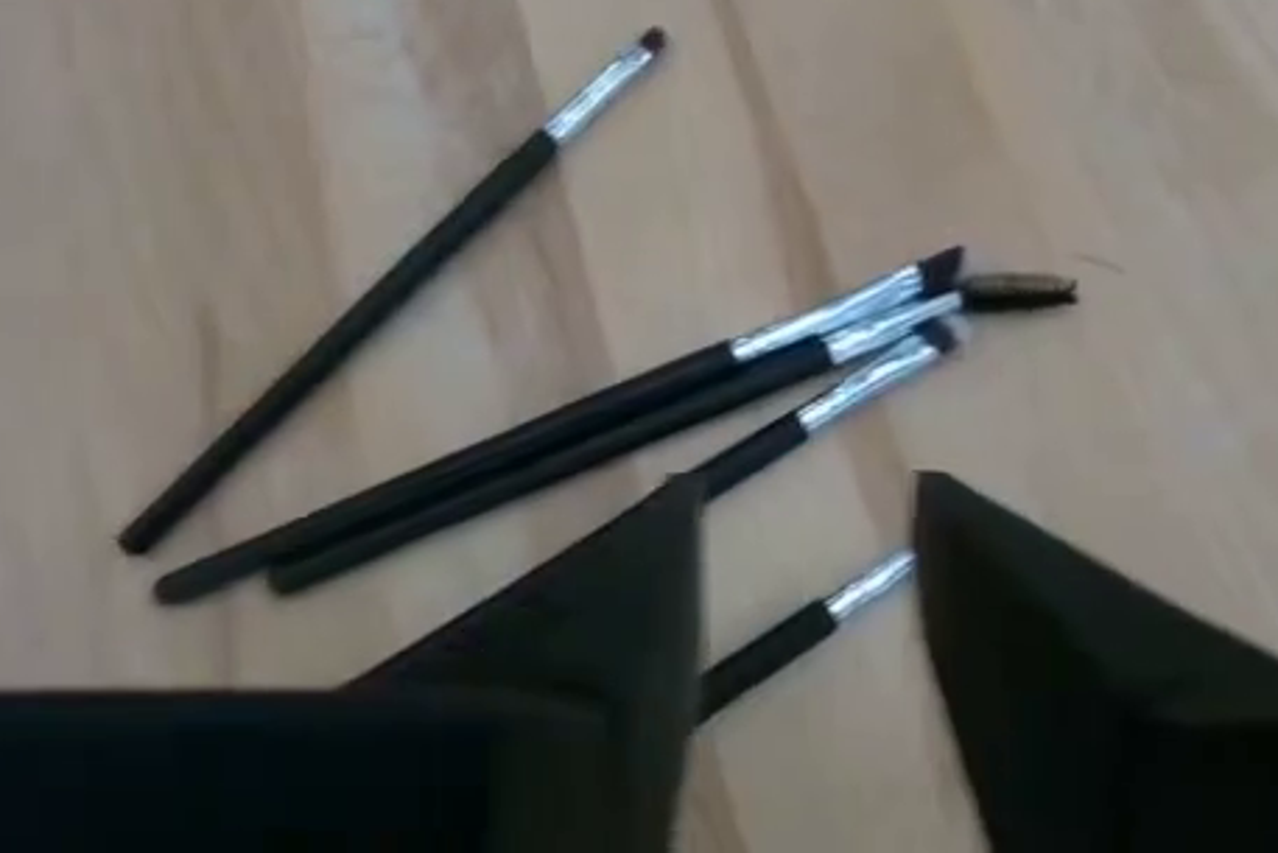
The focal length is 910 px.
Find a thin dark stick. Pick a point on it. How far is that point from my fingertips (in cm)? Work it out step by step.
Where the fingertips would meet: pixel (802, 509), depth ≈ 10.9 cm
Thin dark stick: pixel (507, 180), depth ≈ 17.5 cm
Ahead = object depth − fingertip depth = 17.5 − 10.9 = 6.6 cm
Right of the fingertips ≈ -5.1 cm
Down from the fingertips ≈ -5.2 cm
Distance = √(ahead² + right² + down²) = √(6.6² + (-5.1)² + (-5.2)²) = 9.8 cm
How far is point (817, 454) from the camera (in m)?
0.16
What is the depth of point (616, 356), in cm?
16.7
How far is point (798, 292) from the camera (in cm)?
17.5
